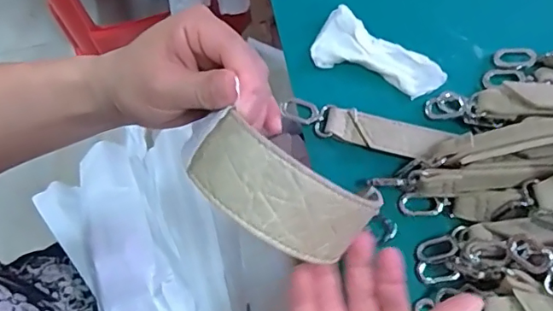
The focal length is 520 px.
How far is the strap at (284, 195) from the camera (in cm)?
25.1
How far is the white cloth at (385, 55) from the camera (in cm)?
38.9
